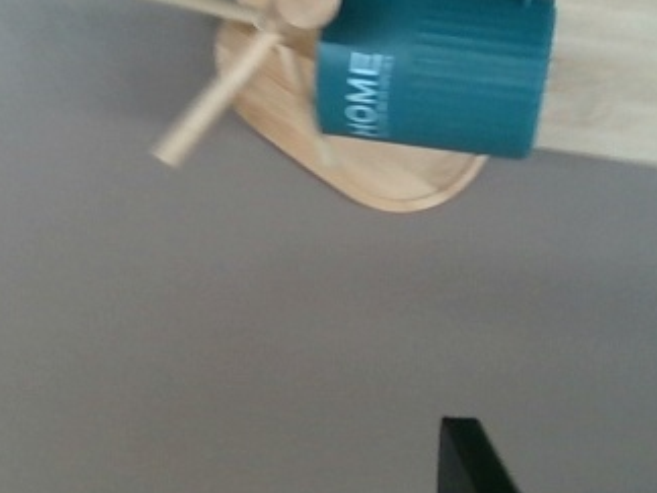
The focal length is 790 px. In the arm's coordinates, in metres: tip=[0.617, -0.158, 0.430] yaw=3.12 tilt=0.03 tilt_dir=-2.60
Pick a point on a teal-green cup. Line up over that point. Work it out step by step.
Teal-green cup: at (426, 61)
Where the gripper would land: (229, 208)
Error right in the picture ≈ 0.086 m
Error up in the picture ≈ 0.093 m
Picture right, in the arm's axes = (cos(yaw), sin(yaw)) = (cos(3.12), sin(3.12)) = (-1.000, 0.022)
Picture up, in the arm's axes = (-sin(yaw), cos(yaw)) = (-0.022, -1.000)
Move = error right · picture right + error up · picture up = 0.086 · (-1.000, 0.022) + 0.093 · (-0.022, -1.000) = (-0.088, -0.091) m
Target = tip + move = (0.617, -0.158) + (-0.088, -0.091) = (0.529, -0.249) m
Length of the move = √((-0.088)² + (-0.091)²) = 0.127 m
Lined up to begin with (within 0.02 m)? 0.127 ≥ 0.02, so no
